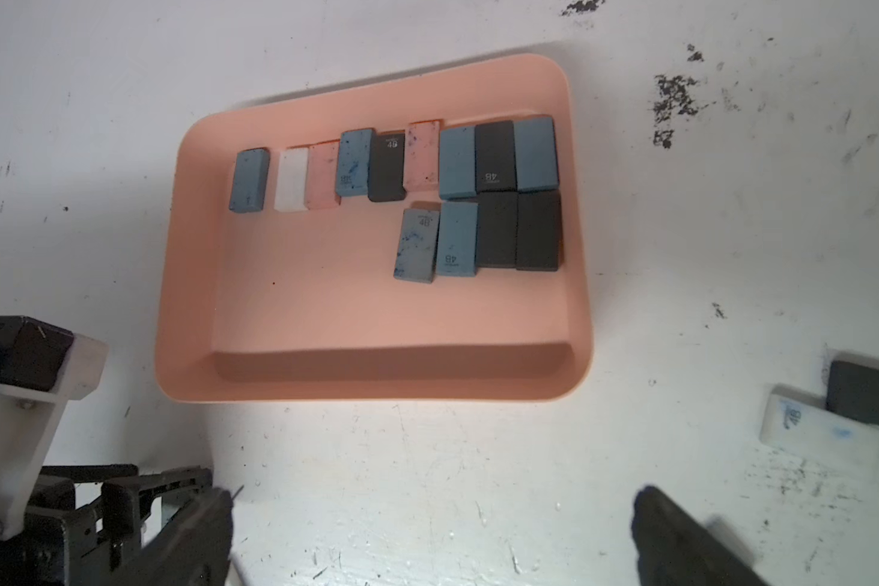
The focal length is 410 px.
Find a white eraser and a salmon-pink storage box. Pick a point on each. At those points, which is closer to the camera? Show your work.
White eraser: at (806, 431), depth ≈ 20.0 cm
Salmon-pink storage box: at (289, 318), depth ≈ 28.9 cm
Depths: 20.0 < 28.9
Answer: white eraser
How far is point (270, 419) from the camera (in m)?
0.280
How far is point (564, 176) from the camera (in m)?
0.242
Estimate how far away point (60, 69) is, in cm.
40.6
